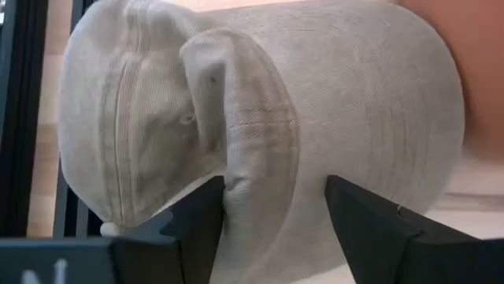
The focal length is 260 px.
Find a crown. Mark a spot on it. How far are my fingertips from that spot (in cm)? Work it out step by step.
Where the fingertips would meet: pixel (277, 189), depth: about 11.0 cm
Crown: pixel (252, 150), depth: about 9.3 cm
Ahead = object depth - fingertip depth = 9.3 - 11.0 = -1.7 cm
Right of the fingertips: about -1.1 cm
Down from the fingertips: about -1.7 cm
Distance = sqrt(ahead^2 + right^2 + down^2) = sqrt((-1.7)^2 + (-1.1)^2 + (-1.7)^2) = 2.6 cm
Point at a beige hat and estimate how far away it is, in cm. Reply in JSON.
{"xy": [260, 110], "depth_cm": 9.6}
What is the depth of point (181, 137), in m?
0.103
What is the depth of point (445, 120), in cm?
11.9
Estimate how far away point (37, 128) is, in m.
0.151
